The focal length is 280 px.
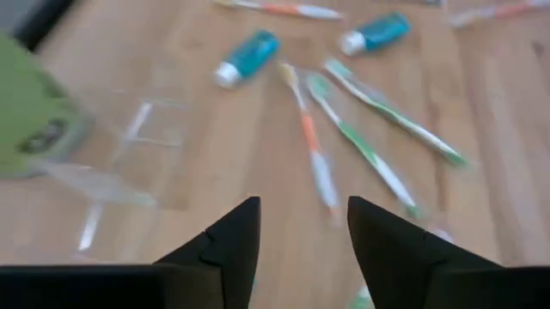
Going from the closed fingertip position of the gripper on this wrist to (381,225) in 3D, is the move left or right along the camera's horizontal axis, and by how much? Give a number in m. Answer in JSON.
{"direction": "right", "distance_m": 0.020}

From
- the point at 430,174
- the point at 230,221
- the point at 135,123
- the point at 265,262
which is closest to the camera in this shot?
the point at 230,221

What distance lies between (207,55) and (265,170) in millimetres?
173

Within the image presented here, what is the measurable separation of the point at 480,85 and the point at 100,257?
432 millimetres

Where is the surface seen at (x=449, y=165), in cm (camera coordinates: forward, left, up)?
(27.3, -17.1, -0.8)

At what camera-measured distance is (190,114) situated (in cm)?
30.2

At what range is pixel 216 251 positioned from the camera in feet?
0.211

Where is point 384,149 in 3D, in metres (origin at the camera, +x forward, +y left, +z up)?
(0.282, -0.109, 0.008)

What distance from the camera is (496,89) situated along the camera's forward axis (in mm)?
318

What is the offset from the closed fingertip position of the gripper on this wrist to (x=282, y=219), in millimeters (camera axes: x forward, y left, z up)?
(140, 6, -37)

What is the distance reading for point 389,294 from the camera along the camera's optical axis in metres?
0.075

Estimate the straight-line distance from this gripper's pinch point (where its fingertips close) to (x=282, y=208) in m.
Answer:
0.148

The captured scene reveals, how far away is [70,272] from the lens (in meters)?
0.036

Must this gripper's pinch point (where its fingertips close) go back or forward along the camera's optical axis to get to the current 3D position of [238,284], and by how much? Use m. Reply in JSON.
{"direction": "back", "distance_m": 0.036}

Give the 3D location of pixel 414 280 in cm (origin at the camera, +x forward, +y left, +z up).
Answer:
(6.3, -3.2, -2.8)

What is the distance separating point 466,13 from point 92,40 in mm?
501

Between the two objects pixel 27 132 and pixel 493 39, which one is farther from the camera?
pixel 493 39

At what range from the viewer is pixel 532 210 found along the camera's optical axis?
25.2cm

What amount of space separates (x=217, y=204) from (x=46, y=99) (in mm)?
189

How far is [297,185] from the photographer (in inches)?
10.41

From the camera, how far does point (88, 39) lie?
1.163 feet

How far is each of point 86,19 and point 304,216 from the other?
1.281 ft

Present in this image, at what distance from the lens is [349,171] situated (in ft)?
0.889

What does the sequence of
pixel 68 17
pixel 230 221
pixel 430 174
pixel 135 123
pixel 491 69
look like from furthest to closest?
pixel 68 17 > pixel 491 69 > pixel 135 123 > pixel 430 174 > pixel 230 221

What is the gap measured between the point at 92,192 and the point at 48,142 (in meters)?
0.063

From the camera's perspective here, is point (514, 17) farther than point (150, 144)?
Yes

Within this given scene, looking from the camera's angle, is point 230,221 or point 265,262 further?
point 265,262
